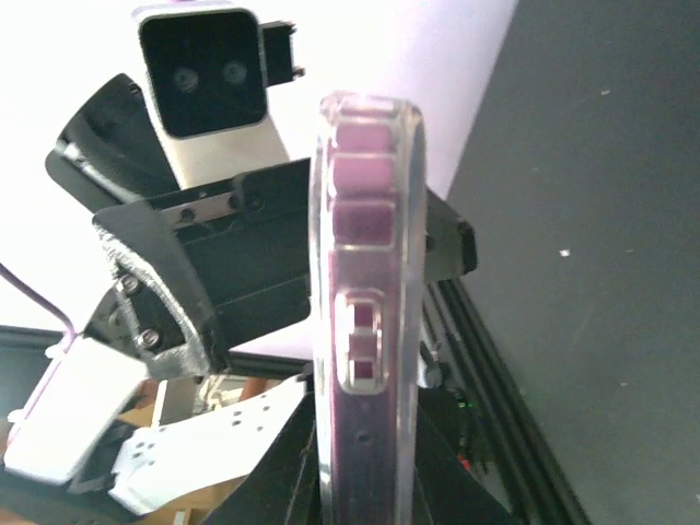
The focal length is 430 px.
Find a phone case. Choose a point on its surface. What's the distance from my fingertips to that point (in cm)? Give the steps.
Where the fingertips would meet: at (357, 412), depth ≈ 9.6 cm
Phone case: at (368, 172), depth ≈ 5.0 cm
Forward = object depth - fingertip depth = 5.0 - 9.6 = -4.6 cm
Right of the fingertips ≈ 0.0 cm
Down from the fingertips ≈ -4.4 cm
Straight-line distance = √(forward² + right² + down²) = √((-4.6)² + 0.0² + (-4.4)²) = 6.4 cm
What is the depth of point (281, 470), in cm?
6.0
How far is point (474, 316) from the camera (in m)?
0.431
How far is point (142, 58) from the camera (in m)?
0.146
